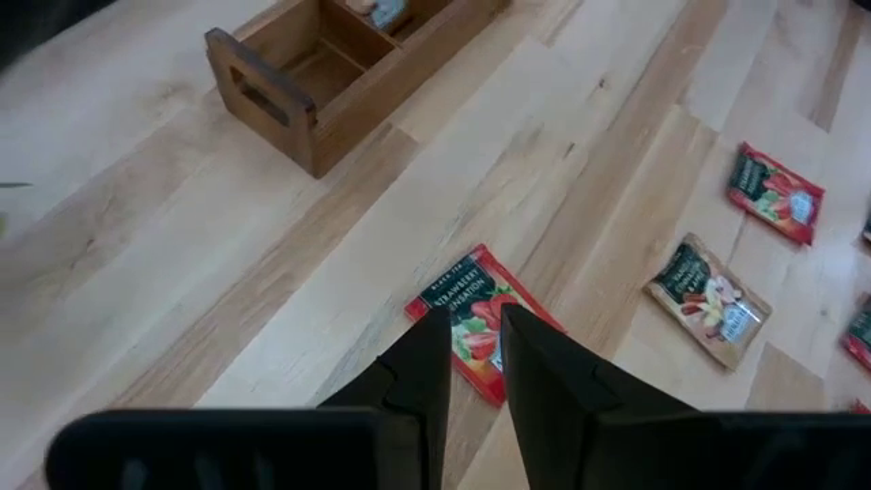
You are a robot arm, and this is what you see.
Prompt: Name the object, the brown wooden compartment box near (319, 72) or the red strawberry sachet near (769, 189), that is closer to the gripper's fingertips.
Response: the brown wooden compartment box

Prompt: Tell me whether the dark green label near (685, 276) needs to go down or up in the image to reach the brown wooden compartment box near (319, 72).
Response: up

Prompt: To place the brown wooden compartment box near (319, 72) at the dark green label, which direction across the image would it travel, left or right?
Response: right

